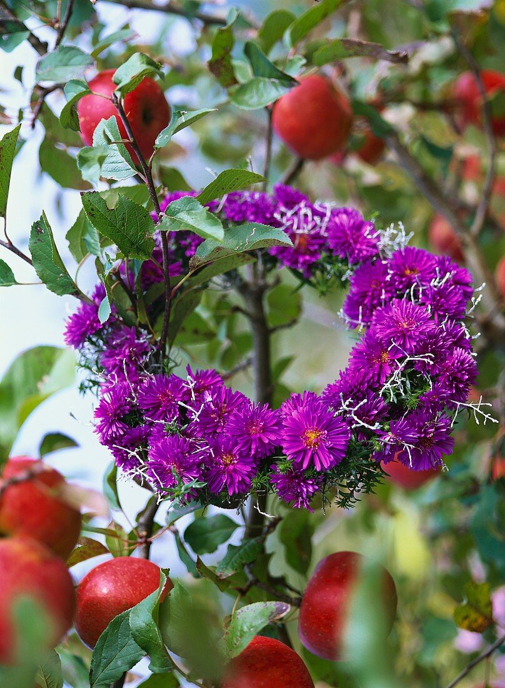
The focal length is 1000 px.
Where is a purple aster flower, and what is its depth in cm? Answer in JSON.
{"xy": [315, 438], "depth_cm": 57.8}
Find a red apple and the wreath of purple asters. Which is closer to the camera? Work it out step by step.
Red apple: pixel (335, 603), depth ≈ 66.3 cm
Wreath of purple asters: pixel (305, 426), depth ≈ 58.1 cm
Depths: 58.1 < 66.3
Answer: wreath of purple asters
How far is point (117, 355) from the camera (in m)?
0.655
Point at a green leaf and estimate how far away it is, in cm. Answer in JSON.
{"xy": [240, 242], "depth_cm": 60.9}
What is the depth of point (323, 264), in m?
0.714
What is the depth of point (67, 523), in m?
0.524
